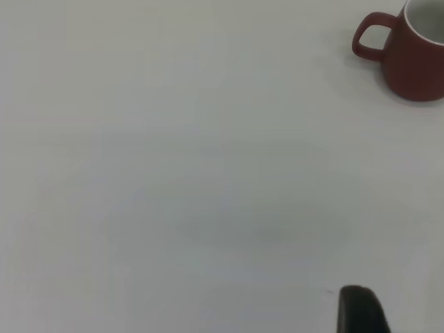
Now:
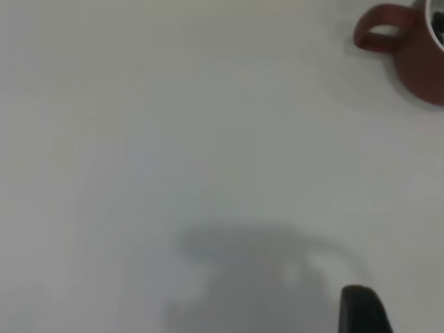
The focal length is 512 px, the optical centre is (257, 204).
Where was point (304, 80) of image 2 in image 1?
[312, 77]
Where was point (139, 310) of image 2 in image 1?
[155, 221]
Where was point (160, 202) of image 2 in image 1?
[187, 144]
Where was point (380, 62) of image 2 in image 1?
[371, 72]
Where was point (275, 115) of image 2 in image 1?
[287, 96]
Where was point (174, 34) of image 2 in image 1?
[218, 39]
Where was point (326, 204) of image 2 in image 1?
[322, 160]
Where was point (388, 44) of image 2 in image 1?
[377, 55]
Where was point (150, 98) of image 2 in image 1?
[192, 75]
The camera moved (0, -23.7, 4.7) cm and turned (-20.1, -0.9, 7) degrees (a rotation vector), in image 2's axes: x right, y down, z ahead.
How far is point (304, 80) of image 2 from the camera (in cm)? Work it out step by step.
Same point in image 1: (312, 77)
Lens distortion: small
With the camera's turn undone = (312, 77) rotated by (20.1, 0.9, -7) degrees = (299, -150)
Shift in y = -150 - 80 = -230 px
Pixels from centre = -150 - 204 = -354 px
Depth = (focal length · move down - pixels from centre · move ahead) / shift = (512 · (-23.7) - (-354) · 4.7) / (-230) = (-12134.4 - (-1663.8)) / (-230) = -10470.6 / (-230) = 45.5 cm
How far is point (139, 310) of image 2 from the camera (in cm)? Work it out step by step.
Same point in image 1: (155, 221)
Lens distortion: small
With the camera's turn undone = (155, 221) rotated by (20.1, 0.9, -7) degrees = (150, 49)
Shift in y = 49 - 310 = -261 px
Pixels from centre = 49 - 204 = -155 px
Depth = (focal length · move down - pixels from centre · move ahead) / shift = (512 · (-23.7) - (-155) · 4.7) / (-261) = (-12134.4 - (-728.5)) / (-261) = -11405.9 / (-261) = 43.7 cm
